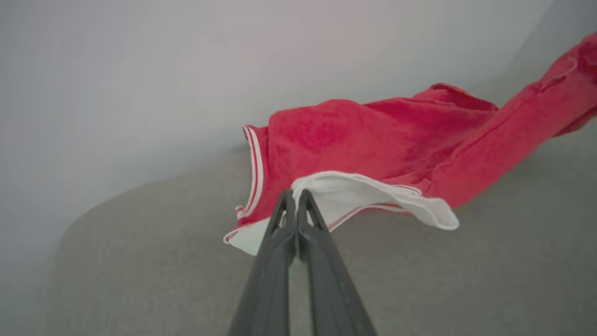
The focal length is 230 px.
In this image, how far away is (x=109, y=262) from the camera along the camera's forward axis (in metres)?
0.269

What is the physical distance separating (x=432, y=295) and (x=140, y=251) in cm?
32.5

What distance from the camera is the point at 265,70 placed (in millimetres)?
363

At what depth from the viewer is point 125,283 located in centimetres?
25.4

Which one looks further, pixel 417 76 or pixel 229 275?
pixel 417 76

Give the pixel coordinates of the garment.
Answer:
(364, 139)

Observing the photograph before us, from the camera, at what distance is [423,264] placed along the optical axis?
9.00 inches

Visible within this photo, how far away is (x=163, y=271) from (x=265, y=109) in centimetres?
29.6

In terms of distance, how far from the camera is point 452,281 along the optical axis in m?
0.218

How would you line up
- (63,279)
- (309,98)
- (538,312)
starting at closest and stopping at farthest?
(538,312) → (63,279) → (309,98)

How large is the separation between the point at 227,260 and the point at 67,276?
21.2 cm

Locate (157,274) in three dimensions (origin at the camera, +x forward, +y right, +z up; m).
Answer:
(0.255, -0.159, -0.128)

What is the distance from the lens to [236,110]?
0.413 metres

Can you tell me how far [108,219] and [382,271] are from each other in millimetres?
350

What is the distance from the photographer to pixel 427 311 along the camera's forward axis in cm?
20.9

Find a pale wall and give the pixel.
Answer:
[186, 70]

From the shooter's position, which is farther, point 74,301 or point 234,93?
point 234,93

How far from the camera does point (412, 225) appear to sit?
24.9cm

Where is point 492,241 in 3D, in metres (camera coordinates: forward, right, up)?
(0.231, 0.204, -0.084)
